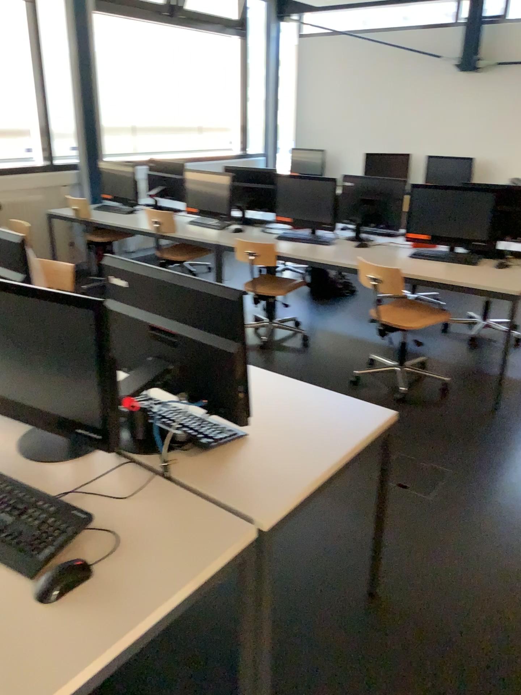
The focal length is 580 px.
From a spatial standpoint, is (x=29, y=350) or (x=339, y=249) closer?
(x=29, y=350)

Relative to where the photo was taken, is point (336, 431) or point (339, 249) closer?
point (336, 431)

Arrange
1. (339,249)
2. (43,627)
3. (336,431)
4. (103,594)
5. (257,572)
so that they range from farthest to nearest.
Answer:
(339,249)
(336,431)
(257,572)
(103,594)
(43,627)

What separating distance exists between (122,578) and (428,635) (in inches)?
48.9

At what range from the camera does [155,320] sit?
5.37 feet

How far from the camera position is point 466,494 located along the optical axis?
2.64 metres

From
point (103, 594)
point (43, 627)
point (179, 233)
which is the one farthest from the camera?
point (179, 233)

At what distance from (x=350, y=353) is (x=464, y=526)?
1900 millimetres

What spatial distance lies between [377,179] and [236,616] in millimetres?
3548

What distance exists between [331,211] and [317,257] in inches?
26.6

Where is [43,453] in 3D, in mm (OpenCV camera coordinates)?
(-589, 310, 1575)

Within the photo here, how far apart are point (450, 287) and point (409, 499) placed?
1.47 metres

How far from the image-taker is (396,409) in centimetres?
345

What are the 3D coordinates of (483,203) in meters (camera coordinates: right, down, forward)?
(1.45, -0.88, 3.74)

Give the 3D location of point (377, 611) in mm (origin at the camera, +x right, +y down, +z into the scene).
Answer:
(409, 940, 2004)

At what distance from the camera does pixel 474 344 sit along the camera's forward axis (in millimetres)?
4102

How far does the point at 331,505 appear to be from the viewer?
8.40 feet

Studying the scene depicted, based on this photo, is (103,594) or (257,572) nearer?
(103,594)

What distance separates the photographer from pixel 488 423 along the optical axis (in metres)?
3.26

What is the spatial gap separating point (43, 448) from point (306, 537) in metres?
1.19

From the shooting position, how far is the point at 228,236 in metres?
4.50

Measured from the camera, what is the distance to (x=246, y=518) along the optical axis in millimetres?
1340

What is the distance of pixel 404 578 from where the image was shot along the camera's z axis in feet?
7.07
